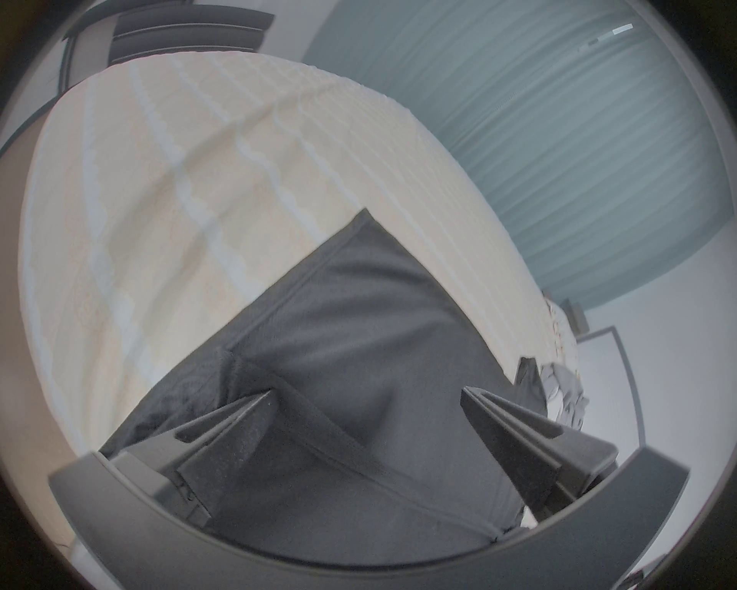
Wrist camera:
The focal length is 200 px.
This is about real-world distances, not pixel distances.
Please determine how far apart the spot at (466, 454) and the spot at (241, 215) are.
31.8 cm
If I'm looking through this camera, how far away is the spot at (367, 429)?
12.6 cm
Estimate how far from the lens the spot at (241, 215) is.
13.1 cm
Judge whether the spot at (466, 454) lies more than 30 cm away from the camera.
no
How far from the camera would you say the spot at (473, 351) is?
24.2 cm
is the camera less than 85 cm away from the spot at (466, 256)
yes
